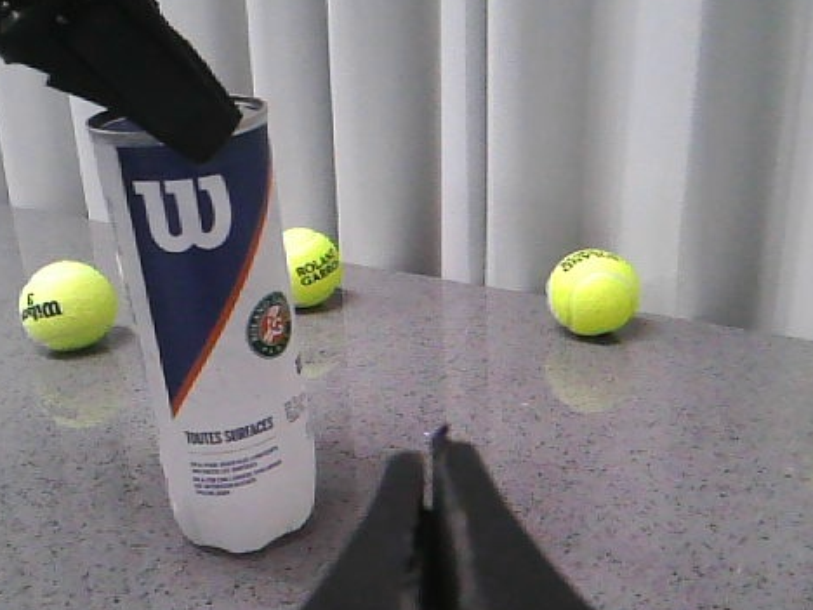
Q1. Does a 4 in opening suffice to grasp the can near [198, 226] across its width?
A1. yes

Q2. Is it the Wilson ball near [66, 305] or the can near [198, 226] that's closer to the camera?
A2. can

